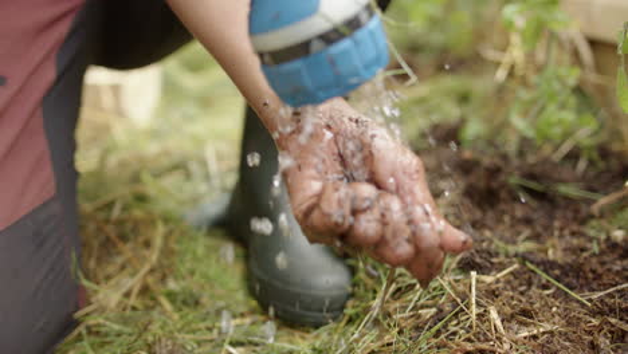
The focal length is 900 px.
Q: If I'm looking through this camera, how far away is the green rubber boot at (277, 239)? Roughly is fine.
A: 1001 millimetres
